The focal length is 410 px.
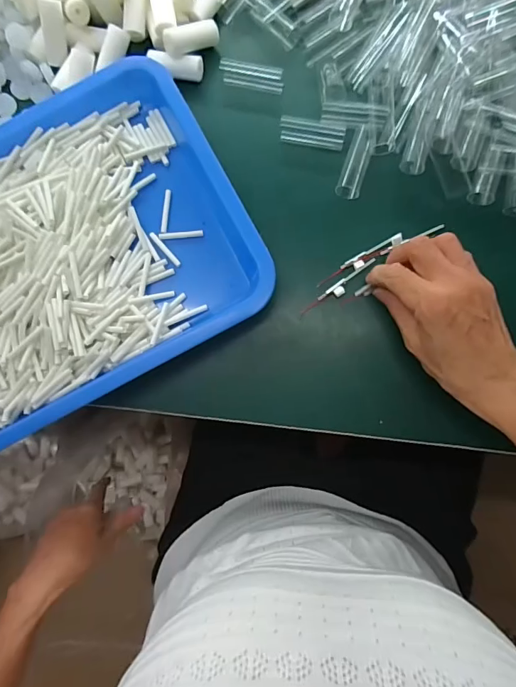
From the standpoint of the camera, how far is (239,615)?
0.250m

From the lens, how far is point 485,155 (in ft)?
1.144

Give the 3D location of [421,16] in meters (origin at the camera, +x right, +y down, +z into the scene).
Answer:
(0.134, -0.269, 0.338)

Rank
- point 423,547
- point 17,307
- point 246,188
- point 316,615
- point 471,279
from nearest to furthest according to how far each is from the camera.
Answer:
point 316,615
point 471,279
point 17,307
point 246,188
point 423,547

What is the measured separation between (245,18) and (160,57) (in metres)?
0.090

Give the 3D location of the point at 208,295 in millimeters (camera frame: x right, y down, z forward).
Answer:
(-44, -43, 370)

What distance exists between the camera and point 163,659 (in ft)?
0.776

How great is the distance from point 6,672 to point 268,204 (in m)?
0.462

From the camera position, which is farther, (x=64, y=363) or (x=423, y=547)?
(x=423, y=547)

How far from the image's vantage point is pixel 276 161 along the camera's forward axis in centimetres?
38.2

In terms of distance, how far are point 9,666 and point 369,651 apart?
31.2 cm

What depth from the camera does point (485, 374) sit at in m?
0.286

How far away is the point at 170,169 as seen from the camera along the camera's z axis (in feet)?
1.256

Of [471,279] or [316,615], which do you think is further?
[471,279]

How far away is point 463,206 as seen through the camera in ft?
1.170

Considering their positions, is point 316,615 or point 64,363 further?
point 64,363

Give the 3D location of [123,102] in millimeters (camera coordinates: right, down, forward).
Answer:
(-126, -226, 385)

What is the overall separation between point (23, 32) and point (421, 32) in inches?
14.10

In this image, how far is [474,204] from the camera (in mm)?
354

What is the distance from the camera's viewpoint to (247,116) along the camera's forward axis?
391 millimetres

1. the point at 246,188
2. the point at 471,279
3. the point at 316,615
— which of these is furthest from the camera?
the point at 246,188

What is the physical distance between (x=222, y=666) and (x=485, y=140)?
424 millimetres

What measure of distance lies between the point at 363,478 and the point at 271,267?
1.125 feet
